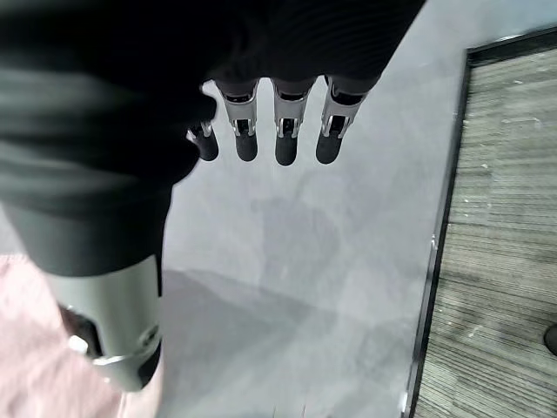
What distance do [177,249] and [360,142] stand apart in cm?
34.8

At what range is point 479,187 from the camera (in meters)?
0.62

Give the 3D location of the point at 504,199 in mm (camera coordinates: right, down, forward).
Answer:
(508, -46, 583)

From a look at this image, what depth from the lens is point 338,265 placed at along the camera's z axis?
469 millimetres

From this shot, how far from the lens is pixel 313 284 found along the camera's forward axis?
1.443 feet

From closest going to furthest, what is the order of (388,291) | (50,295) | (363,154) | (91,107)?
1. (91,107)
2. (50,295)
3. (363,154)
4. (388,291)

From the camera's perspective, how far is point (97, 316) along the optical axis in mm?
64

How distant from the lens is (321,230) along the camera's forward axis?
437 mm

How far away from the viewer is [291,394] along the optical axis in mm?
441

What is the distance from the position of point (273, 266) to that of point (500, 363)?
510mm

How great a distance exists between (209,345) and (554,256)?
0.63m

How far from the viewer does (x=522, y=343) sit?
50.6cm

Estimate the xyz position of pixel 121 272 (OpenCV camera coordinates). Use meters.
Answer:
(-0.032, 0.011, 0.061)

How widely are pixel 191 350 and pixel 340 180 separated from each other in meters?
0.33

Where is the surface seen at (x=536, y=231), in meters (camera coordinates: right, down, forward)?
(0.527, 0.019, 0.530)

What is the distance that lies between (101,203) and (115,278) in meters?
0.02

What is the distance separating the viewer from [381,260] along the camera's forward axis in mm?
545

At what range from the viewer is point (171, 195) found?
70mm

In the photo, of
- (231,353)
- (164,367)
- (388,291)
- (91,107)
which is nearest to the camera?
(91,107)

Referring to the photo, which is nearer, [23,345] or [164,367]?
[23,345]

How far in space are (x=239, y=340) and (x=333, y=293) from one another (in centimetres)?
18.7

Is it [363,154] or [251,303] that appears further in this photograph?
[363,154]

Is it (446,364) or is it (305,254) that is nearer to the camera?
(305,254)
